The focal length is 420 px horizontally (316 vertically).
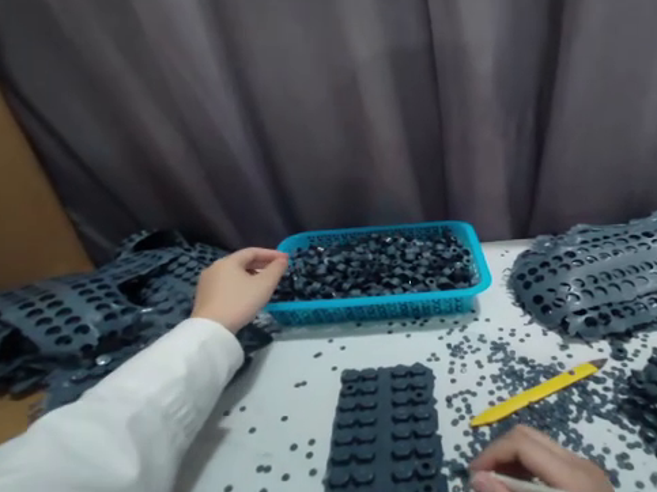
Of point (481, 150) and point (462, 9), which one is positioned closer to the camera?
point (462, 9)

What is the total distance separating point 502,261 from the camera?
595mm

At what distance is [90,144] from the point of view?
65.9cm

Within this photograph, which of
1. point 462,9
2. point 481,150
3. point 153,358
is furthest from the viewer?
point 481,150

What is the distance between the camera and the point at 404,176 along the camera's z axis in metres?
0.566

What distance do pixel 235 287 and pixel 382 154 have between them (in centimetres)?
28.7

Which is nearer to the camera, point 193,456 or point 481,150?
point 193,456

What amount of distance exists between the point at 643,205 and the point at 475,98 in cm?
36.0

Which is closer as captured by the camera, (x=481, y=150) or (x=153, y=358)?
(x=153, y=358)

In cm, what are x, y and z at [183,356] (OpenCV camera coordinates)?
(-9.3, 9.5, 34.2)

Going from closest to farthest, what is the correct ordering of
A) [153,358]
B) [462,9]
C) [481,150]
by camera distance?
[153,358] → [462,9] → [481,150]

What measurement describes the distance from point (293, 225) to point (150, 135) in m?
0.265

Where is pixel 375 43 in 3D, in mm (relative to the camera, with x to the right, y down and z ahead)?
(52, -309, 439)

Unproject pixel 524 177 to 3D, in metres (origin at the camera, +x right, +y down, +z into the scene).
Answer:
(0.278, -0.124, 0.551)

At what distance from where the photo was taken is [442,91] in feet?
1.483

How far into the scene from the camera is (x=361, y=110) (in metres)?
0.515

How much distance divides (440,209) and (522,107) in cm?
22.3

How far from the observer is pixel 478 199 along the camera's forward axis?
58.3 centimetres

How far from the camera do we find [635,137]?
0.482 meters

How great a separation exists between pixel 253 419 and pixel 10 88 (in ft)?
2.007

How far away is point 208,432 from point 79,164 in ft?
1.708

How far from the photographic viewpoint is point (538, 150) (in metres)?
0.515

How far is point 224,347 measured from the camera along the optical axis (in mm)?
363
